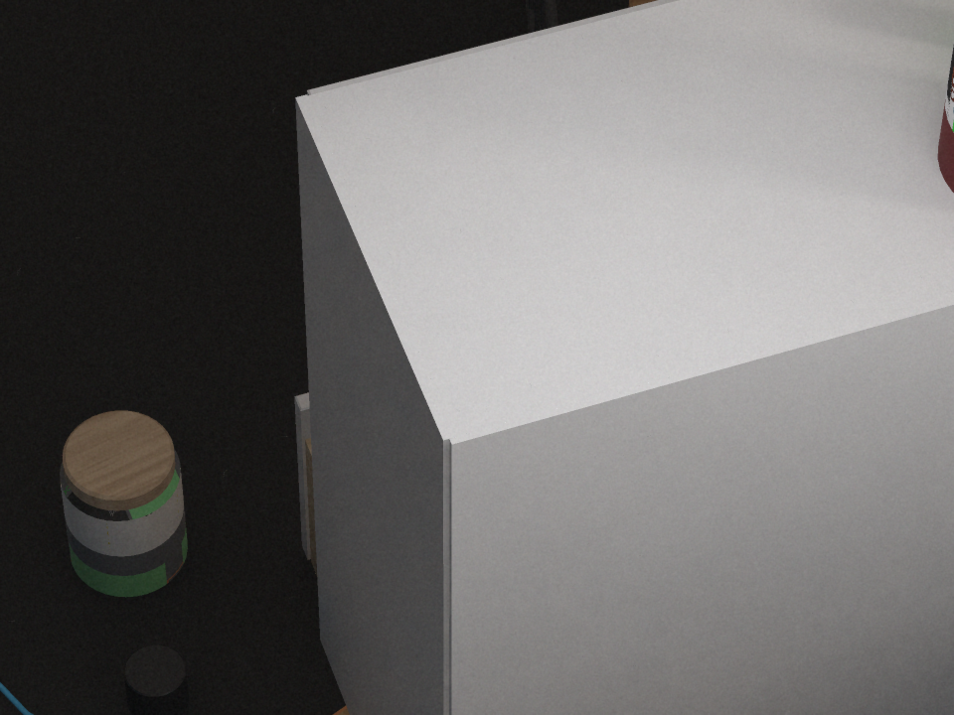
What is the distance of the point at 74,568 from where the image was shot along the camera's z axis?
99.01 inches

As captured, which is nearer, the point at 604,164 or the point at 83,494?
the point at 604,164

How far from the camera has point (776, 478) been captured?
6.781ft

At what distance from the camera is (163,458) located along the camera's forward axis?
244.1cm

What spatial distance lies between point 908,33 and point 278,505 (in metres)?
0.631

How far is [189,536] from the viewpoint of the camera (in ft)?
8.328

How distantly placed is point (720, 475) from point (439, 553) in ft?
0.500

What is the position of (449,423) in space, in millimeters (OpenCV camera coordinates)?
(-14, 33, 1950)

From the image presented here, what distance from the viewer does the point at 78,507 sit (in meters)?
2.442

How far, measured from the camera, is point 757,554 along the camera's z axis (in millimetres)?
2119

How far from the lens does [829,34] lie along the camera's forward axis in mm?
2112

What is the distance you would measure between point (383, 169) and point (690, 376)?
8.14 inches

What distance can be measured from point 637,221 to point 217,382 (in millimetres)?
644

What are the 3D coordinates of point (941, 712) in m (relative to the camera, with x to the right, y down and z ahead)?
(0.275, 0.210, 2.324)

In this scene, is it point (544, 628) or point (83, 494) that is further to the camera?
point (83, 494)

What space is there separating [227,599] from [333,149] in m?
0.527

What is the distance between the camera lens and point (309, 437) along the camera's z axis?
241.6cm

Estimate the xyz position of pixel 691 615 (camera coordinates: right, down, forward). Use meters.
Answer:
(0.117, 0.141, 2.143)

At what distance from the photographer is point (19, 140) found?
2.745m

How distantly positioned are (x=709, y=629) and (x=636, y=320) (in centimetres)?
24.3

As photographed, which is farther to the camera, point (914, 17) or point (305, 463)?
point (305, 463)
